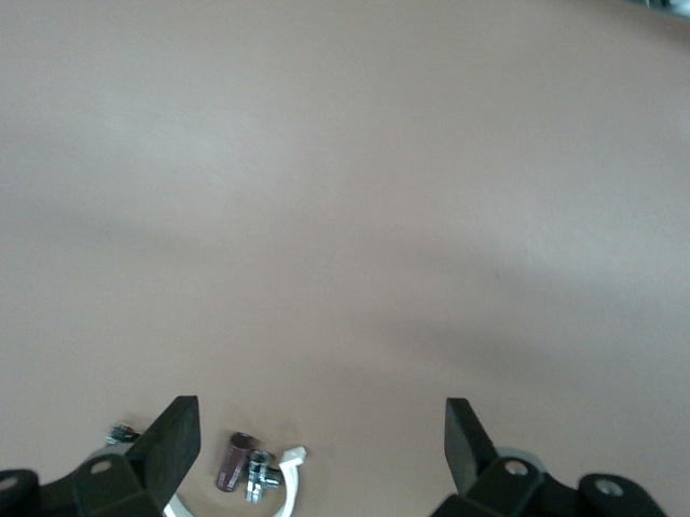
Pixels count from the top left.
1. depth of the surface at x=618, y=173
Use millimeters. No need to be exact.
About 452 millimetres.
2. What's the camera depth reading for the surface at x=238, y=145? Use millimeters. No need to be exact.
About 451 millimetres.
3. how far the surface at x=273, y=474 from the surface at x=29, y=117
Use millimeters. No need to be exact.
About 485 millimetres.
4. Camera distance of the surface at x=392, y=287? Use millimeters. No need to be exact.
About 473 millimetres.
